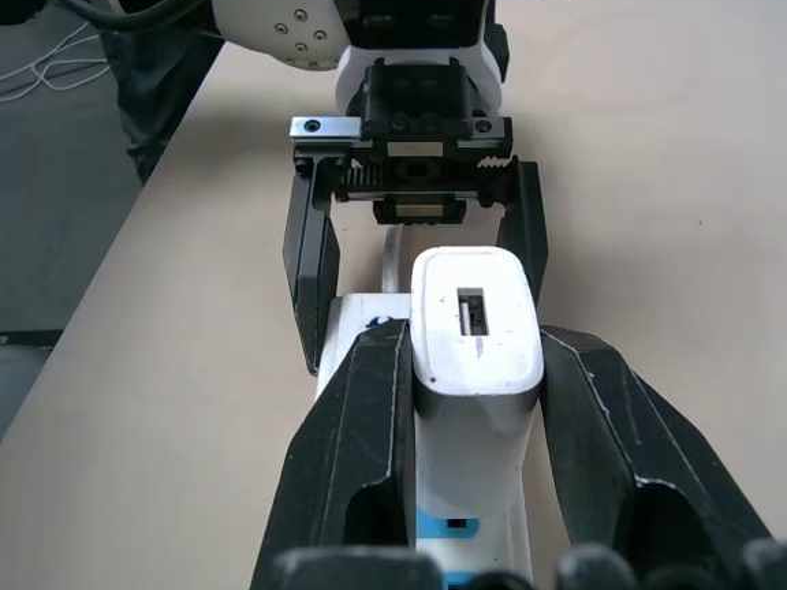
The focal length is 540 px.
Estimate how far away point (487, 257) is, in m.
0.107
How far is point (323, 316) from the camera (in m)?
0.167
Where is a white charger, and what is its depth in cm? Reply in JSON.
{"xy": [476, 325], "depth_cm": 9.8}
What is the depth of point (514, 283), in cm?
10.3
